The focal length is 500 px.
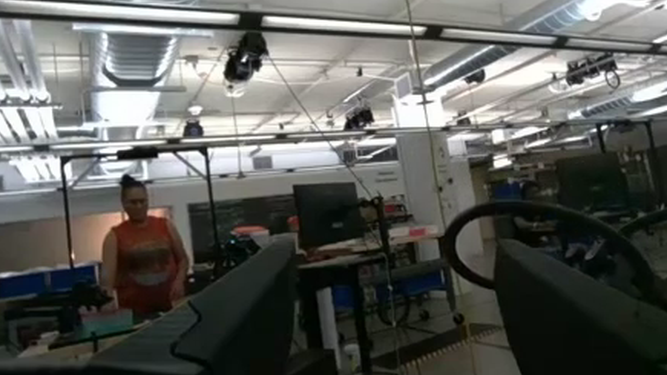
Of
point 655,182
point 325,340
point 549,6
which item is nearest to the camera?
point 325,340

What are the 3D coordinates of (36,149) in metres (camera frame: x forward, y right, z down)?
(4.949, -2.918, -0.379)

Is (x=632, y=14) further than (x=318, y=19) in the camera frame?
Yes

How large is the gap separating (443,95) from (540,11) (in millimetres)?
1929

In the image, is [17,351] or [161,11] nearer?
[17,351]

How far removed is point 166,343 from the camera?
63mm

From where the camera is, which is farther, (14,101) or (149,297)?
(14,101)

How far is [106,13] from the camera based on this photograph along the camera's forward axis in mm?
2707

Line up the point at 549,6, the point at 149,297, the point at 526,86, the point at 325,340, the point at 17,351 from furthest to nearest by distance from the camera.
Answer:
the point at 526,86, the point at 549,6, the point at 325,340, the point at 149,297, the point at 17,351

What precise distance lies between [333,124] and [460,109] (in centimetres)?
151.2

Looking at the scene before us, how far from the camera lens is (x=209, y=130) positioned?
5.72 metres

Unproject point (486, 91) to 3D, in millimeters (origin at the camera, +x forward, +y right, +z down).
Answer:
(5686, 1790, -1127)

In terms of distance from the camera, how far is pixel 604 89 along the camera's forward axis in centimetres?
523.2

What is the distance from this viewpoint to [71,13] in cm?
263.7

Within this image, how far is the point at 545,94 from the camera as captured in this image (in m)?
5.46

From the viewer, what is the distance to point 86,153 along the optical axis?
4.93 m

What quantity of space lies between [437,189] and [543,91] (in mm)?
1626

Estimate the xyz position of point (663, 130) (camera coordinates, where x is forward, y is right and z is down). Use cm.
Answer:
(498.2, 343.3, -59.0)

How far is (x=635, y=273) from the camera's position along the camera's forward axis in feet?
0.90

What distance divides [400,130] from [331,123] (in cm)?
83.0

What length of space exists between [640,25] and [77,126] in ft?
18.61

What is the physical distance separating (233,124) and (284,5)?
7.529 feet

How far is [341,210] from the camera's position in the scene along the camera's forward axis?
3.52 metres
